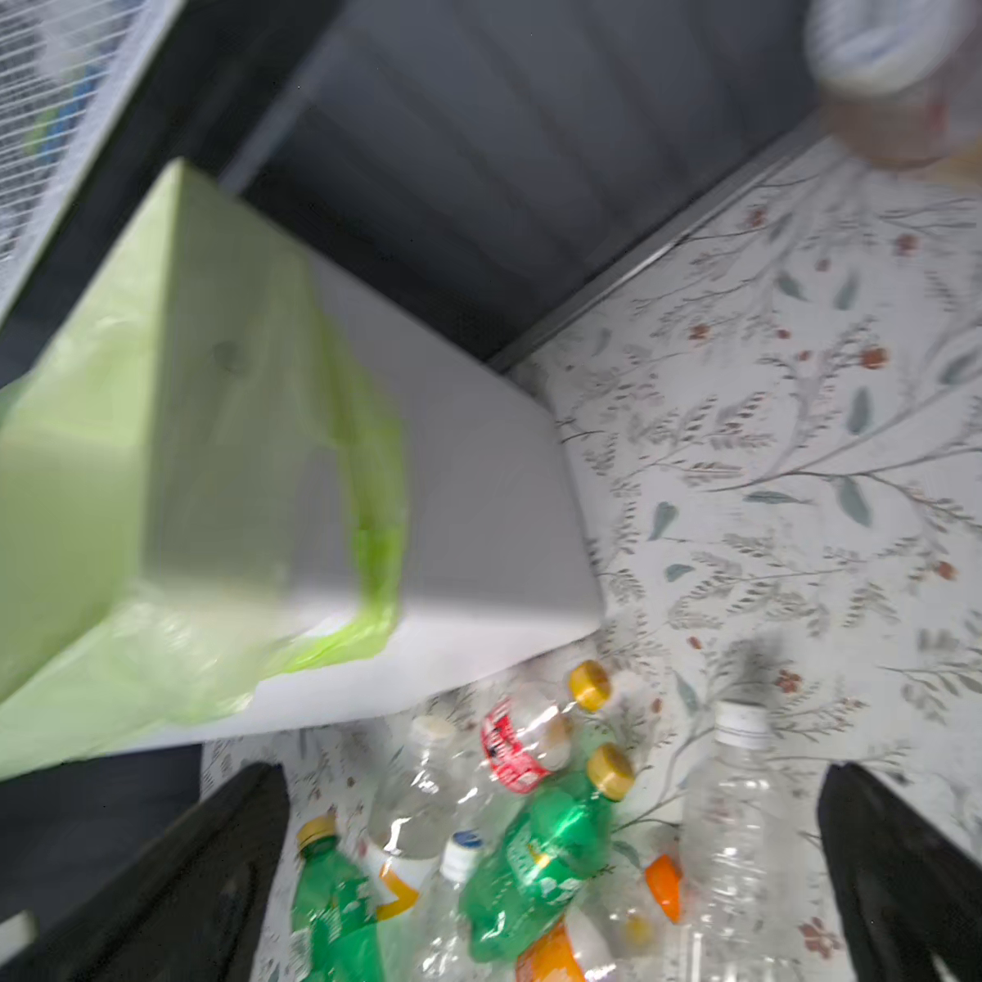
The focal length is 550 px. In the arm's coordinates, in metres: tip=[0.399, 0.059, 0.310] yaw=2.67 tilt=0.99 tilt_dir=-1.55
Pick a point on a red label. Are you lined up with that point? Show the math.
Red label: at (515, 765)
Going straight down, the gripper lands at: (852, 725)
Offset right in the image ≈ -0.209 m
Offset up in the image ≈ -0.024 m
Image right, in the arm's axes = (cos(yaw), sin(yaw)) = (cos(2.67), sin(2.67)) = (-0.891, 0.454)
Image up, in the arm's axes = (-sin(yaw), cos(yaw)) = (-0.454, -0.891)
Move = offset right · image right + offset up · image up = -0.209 · (-0.891, 0.454) + (-0.024) · (-0.454, -0.891) = (0.197, -0.074) m
New position = tip + move = (0.399, 0.059) + (0.197, -0.074) = (0.596, -0.015) m
Length of the move = √(0.197² + (-0.074)²) = 0.210 m
Lined up (within 0.02 m)? 0.210 ≥ 0.02, so no
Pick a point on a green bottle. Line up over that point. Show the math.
Green bottle: at (531, 874)
Going straight down, the gripper lands at: (852, 725)
Offset right in the image ≈ -0.193 m
Offset up in the image ≈ -0.082 m
Image right, in the arm's axes = (cos(yaw), sin(yaw)) = (cos(2.67), sin(2.67)) = (-0.891, 0.454)
Image up, in the arm's axes = (-sin(yaw), cos(yaw)) = (-0.454, -0.891)
Move = offset right · image right + offset up · image up = -0.193 · (-0.891, 0.454) + (-0.082) · (-0.454, -0.891) = (0.209, -0.015) m
New position = tip + move = (0.399, 0.059) + (0.209, -0.015) = (0.608, 0.044) m
Length of the move = √(0.209² + (-0.015)²) = 0.210 m
Lined up to begin with (within 0.02 m)? 0.210 ≥ 0.02, so no
